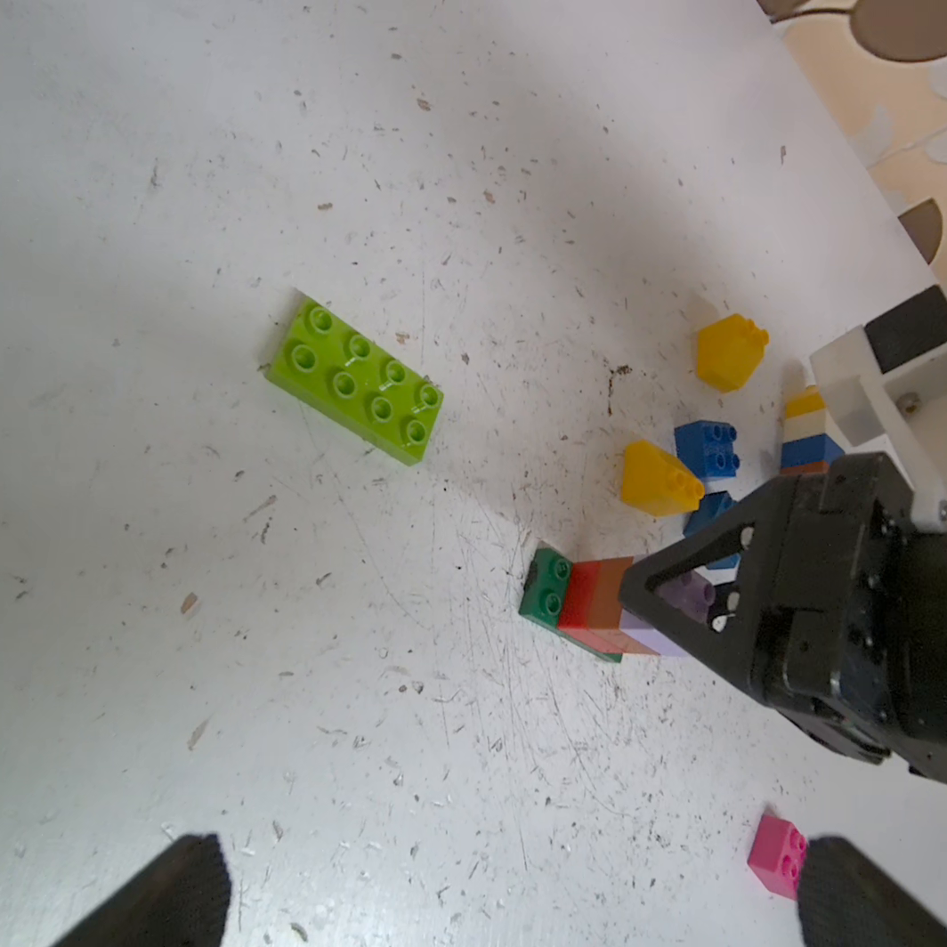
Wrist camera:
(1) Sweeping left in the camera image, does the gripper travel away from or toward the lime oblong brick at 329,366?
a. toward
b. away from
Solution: a.
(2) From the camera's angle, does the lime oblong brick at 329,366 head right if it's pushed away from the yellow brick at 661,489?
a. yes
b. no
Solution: b.
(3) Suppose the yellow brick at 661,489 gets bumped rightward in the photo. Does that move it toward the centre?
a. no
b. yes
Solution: a.
